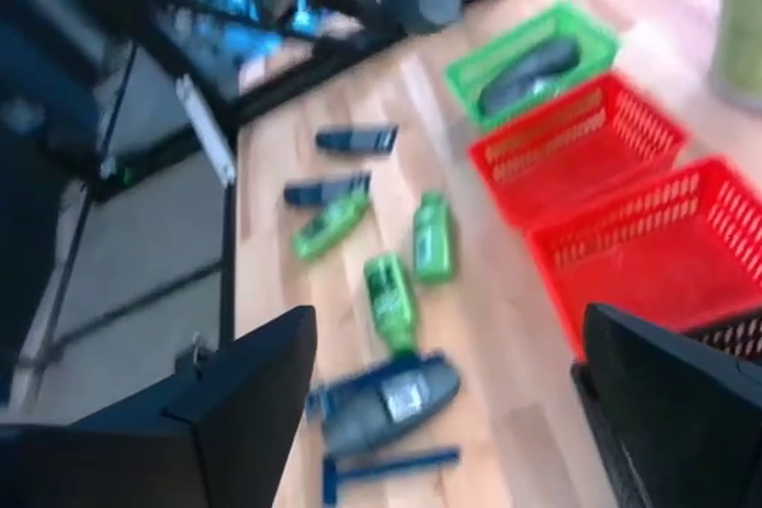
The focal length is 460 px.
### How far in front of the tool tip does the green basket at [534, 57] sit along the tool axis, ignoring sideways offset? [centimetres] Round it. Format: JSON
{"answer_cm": 43}

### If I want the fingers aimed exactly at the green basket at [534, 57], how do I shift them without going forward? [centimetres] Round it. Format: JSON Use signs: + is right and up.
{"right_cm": 11, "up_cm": 8}

